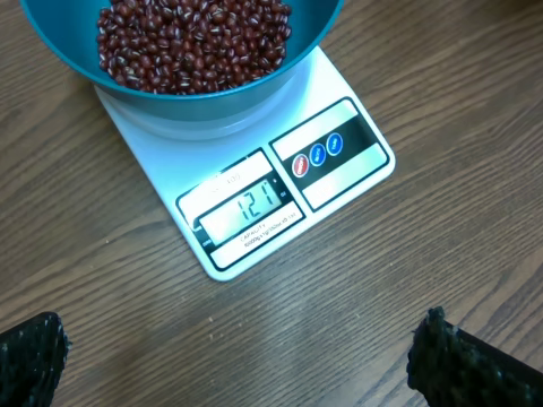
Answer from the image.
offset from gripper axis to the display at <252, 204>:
0.5 centimetres right, 3.3 centimetres down.
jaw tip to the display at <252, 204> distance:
14.8 centimetres.
